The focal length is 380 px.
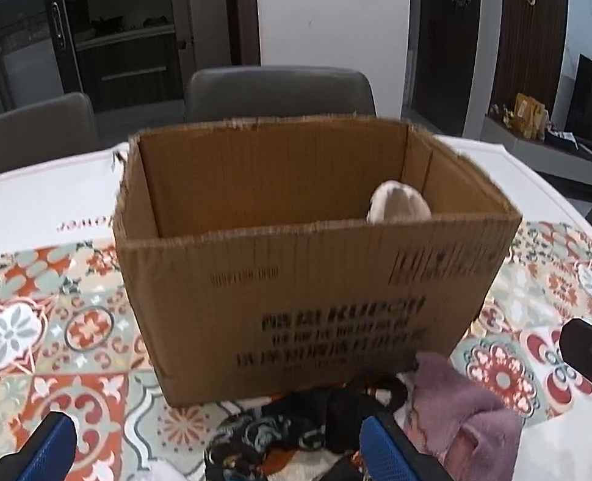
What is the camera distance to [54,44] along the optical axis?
45.41 inches

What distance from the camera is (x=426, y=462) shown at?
0.259 feet

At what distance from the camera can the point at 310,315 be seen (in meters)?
0.207

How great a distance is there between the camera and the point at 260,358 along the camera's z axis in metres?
0.224

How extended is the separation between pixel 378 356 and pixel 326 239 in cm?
12.3

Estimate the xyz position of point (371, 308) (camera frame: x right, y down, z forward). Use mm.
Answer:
(45, 38, 217)

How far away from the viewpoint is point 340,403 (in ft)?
0.692

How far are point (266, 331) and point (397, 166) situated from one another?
209 millimetres

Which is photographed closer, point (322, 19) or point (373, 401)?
point (373, 401)

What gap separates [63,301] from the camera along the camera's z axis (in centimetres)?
32.3

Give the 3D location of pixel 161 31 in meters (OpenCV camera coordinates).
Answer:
(-1.023, -1.865, 2.745)

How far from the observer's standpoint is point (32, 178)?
21.96 inches

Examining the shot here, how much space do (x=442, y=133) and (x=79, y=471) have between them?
347.1 centimetres

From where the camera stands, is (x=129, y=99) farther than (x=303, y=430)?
Yes

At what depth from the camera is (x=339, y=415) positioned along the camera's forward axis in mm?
206

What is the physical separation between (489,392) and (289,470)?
16.4cm

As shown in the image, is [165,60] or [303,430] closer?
[303,430]
